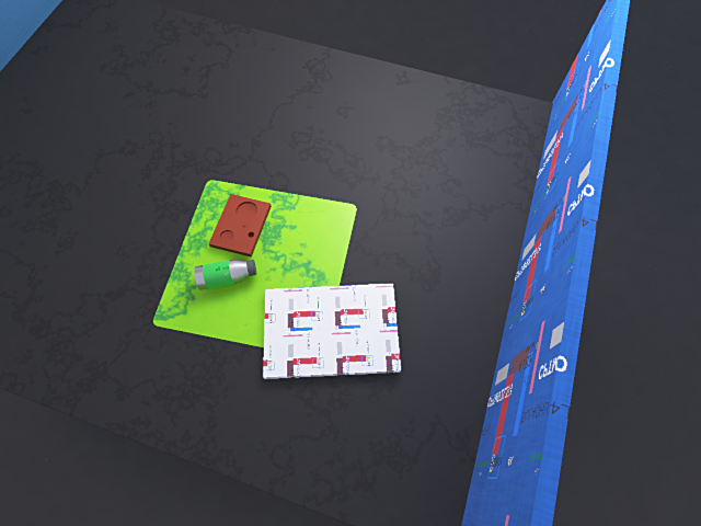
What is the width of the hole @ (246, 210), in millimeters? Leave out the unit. 43
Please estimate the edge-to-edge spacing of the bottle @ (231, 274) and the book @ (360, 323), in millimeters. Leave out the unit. 33
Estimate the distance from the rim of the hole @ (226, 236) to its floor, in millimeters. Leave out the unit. 5
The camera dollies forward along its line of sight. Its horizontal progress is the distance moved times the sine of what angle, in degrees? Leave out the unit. 25
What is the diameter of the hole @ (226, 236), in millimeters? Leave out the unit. 27
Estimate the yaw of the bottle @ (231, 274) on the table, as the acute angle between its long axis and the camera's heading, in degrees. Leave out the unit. 78
